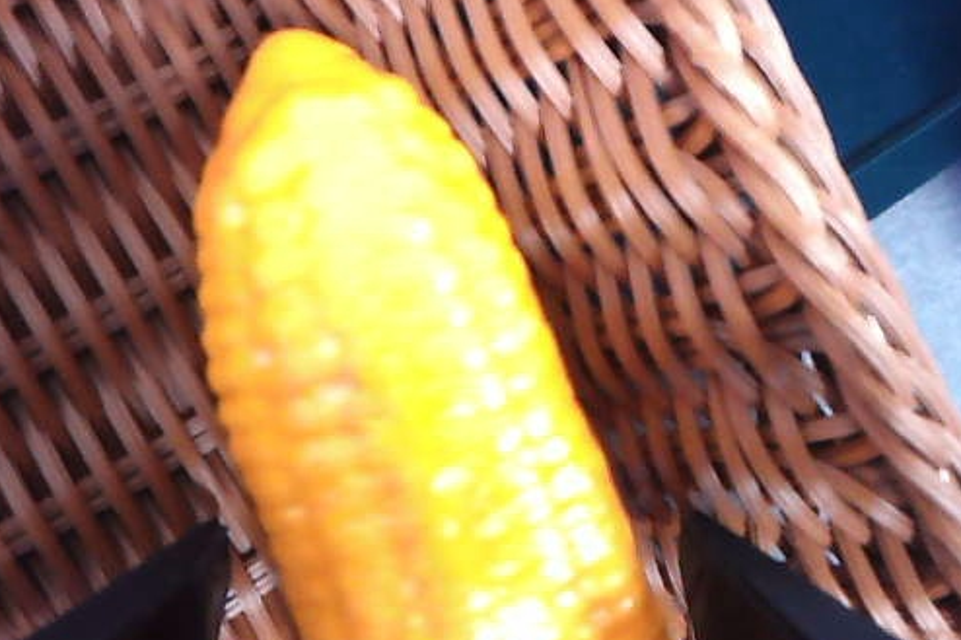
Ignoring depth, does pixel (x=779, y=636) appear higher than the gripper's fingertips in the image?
no
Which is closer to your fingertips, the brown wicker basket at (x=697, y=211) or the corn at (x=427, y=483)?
corn
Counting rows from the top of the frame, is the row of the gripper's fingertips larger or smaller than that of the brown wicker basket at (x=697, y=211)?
larger
